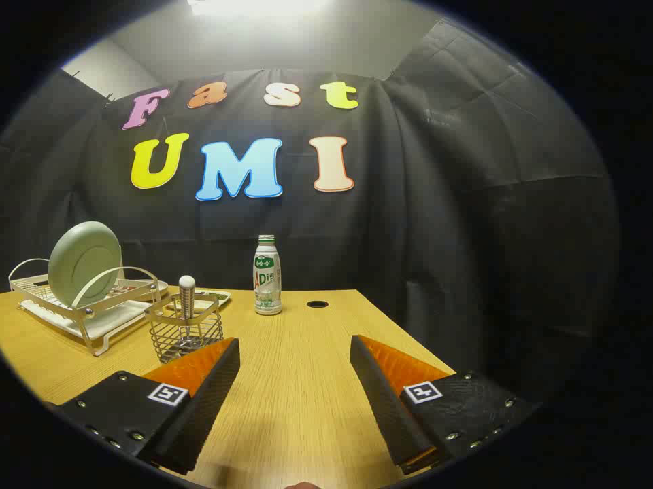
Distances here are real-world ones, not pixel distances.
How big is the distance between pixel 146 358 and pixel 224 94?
4.036 ft

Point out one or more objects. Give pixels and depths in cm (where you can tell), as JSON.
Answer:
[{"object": "wire basket", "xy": [185, 333]}, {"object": "white wire dish rack", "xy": [84, 314]}, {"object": "pale green plate", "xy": [83, 263]}, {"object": "wooden table", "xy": [293, 393], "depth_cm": 18.1}, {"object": "green cap", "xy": [267, 238], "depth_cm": 46.1}, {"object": "shallow dish", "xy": [211, 297]}]

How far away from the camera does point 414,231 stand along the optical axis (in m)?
0.807

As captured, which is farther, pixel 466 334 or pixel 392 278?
pixel 392 278

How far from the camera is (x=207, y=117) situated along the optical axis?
757 millimetres

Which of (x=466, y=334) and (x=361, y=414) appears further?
(x=466, y=334)

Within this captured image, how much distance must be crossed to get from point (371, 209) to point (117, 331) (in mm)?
896

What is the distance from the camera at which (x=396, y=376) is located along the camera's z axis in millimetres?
89

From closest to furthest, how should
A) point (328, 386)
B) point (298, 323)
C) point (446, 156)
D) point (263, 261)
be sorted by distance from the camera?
point (328, 386)
point (298, 323)
point (263, 261)
point (446, 156)

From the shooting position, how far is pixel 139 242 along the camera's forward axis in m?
0.686

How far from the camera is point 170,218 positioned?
28.43 inches

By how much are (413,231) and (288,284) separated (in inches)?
20.79

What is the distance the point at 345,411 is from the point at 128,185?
1.155m

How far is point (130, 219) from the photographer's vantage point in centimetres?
67.6

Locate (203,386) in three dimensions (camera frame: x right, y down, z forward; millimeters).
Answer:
(-54, 76, 70)

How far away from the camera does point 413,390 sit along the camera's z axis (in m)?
0.067

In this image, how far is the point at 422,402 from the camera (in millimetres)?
57

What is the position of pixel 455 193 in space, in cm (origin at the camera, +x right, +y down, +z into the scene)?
(45.1, -20.2, 66.2)
